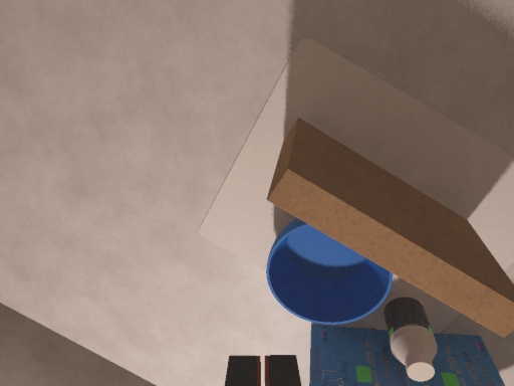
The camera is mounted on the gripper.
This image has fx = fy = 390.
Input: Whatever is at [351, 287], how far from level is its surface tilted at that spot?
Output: Around 66 degrees
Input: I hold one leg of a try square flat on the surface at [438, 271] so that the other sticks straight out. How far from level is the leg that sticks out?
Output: Around 90 degrees
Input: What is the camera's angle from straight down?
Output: Around 26 degrees
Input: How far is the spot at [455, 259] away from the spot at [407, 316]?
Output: Around 7 inches
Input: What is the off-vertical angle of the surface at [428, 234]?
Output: Around 0 degrees
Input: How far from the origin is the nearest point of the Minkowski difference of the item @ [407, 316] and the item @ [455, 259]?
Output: Around 4 inches
